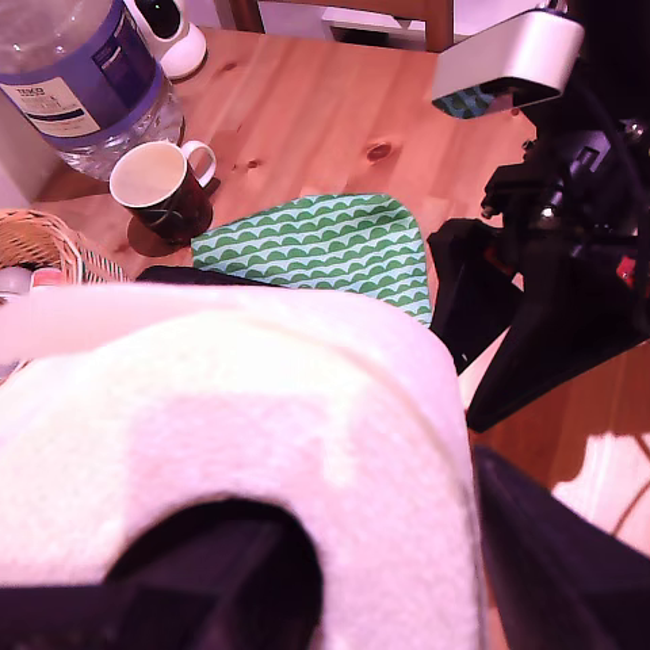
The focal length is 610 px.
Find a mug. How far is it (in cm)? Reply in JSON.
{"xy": [155, 183], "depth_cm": 63.9}
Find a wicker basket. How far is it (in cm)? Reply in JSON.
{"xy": [4, 237], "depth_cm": 60.4}
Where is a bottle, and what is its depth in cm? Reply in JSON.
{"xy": [71, 61], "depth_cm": 57.7}
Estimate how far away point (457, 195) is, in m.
0.640
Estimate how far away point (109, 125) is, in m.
0.643
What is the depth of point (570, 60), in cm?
21.6
